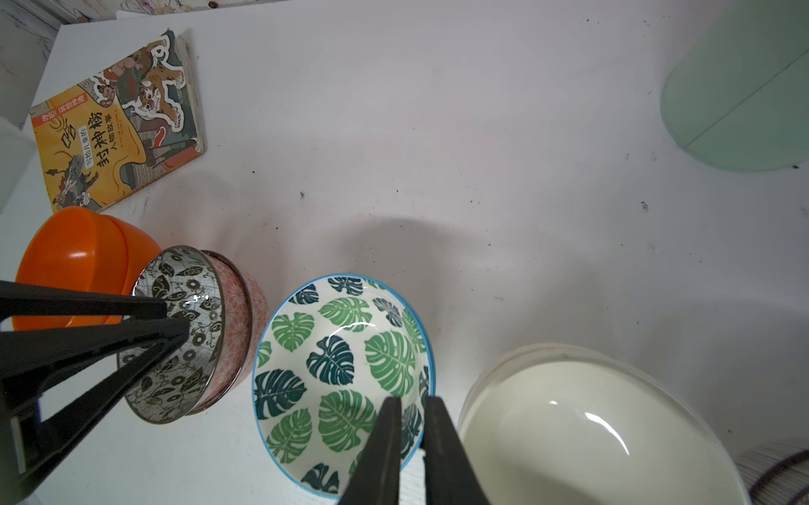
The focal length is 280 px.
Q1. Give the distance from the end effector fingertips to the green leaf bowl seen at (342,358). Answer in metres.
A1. That's about 0.142 metres.

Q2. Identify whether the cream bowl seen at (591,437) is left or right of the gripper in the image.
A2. Right!

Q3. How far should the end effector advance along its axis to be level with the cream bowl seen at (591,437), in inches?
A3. About 1.6 inches.

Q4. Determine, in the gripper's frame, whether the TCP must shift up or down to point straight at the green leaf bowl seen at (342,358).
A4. Move down.

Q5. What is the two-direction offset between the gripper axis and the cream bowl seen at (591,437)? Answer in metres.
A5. The gripper should go 0.106 metres to the right and 0.075 metres down.

